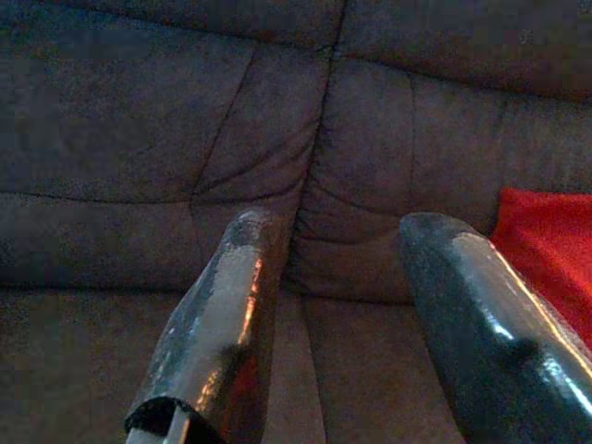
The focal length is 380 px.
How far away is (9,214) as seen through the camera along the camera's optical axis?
1.302ft

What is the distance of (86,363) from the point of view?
1.225 feet

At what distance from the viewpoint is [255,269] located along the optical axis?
67mm

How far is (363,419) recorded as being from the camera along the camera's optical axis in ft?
1.295

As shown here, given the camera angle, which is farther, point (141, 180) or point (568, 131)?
point (568, 131)

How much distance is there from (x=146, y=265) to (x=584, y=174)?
0.585 meters

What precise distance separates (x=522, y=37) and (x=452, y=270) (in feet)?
1.528

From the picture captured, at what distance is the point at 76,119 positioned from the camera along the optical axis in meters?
0.375

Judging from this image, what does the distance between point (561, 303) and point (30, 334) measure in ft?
1.924

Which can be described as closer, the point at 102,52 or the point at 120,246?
the point at 102,52

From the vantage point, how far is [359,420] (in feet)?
1.292

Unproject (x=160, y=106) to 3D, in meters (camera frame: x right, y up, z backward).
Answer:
(-0.142, 0.117, -0.391)

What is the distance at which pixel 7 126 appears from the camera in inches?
14.32

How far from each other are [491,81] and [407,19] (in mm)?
138

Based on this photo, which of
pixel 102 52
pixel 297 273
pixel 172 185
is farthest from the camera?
pixel 297 273

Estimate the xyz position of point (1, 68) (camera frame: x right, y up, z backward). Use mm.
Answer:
(-277, 140, -350)

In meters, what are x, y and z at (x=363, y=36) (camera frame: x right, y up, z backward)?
(0.076, 0.205, -0.417)

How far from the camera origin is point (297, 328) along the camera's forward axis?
1.591 ft

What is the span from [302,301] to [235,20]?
361 mm

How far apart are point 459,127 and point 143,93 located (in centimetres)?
36.8

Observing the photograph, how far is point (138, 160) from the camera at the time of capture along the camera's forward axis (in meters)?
0.404

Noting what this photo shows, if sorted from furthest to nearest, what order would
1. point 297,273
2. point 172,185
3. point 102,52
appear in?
point 297,273 > point 172,185 > point 102,52

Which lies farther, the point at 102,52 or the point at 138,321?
the point at 138,321
